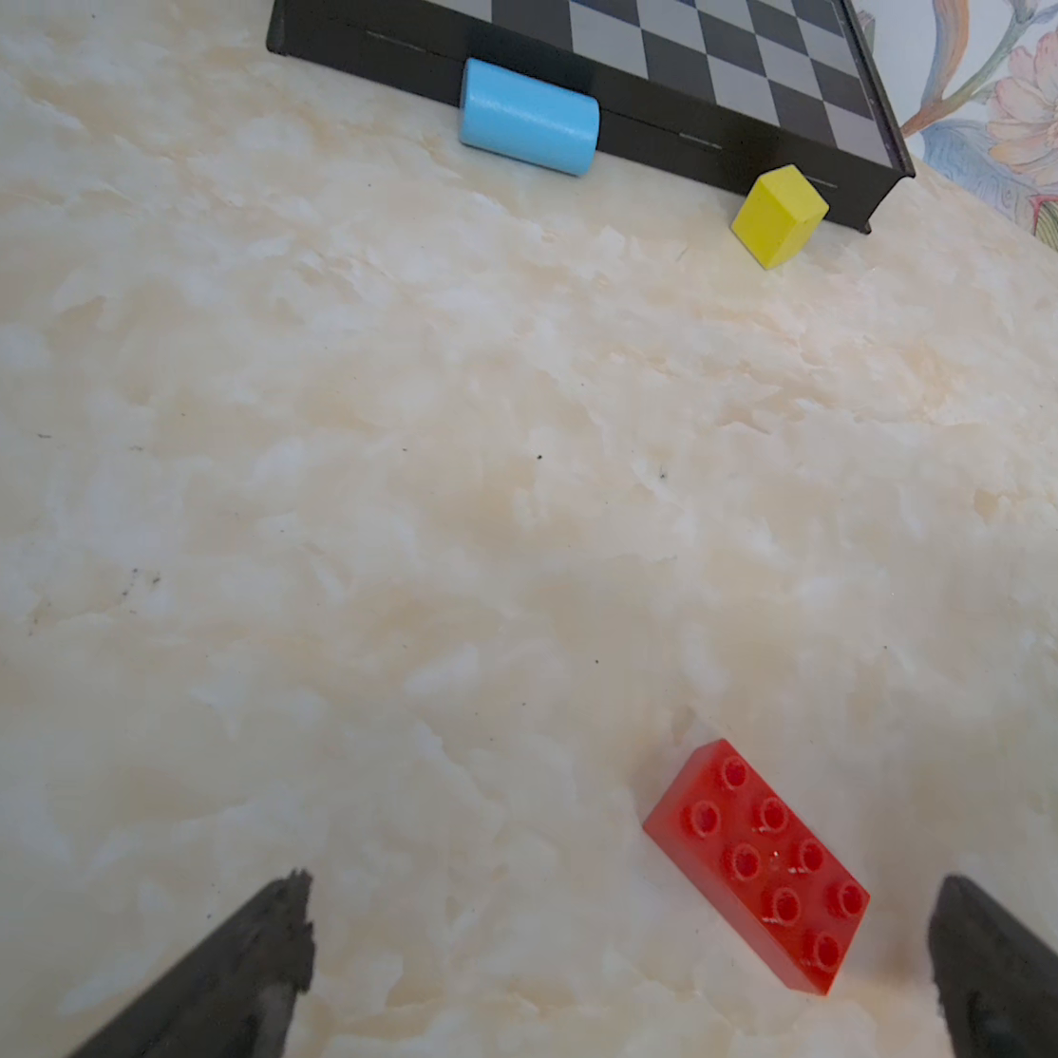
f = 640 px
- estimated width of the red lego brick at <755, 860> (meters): 0.034
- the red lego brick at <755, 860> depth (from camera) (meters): 0.181
